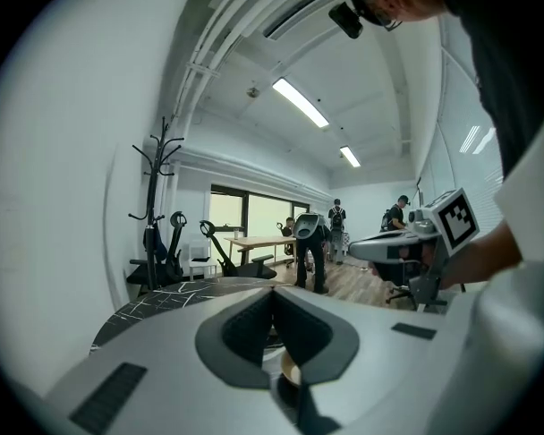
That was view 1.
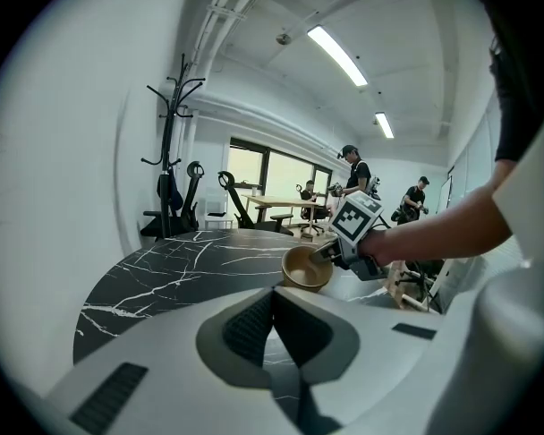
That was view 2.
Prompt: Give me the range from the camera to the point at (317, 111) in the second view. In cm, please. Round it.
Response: 281cm

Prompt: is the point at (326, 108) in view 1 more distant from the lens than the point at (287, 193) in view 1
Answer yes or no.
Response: no

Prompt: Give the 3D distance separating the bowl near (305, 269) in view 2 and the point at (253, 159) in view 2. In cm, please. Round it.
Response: 280cm

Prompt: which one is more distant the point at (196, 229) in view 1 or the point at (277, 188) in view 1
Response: the point at (277, 188) in view 1

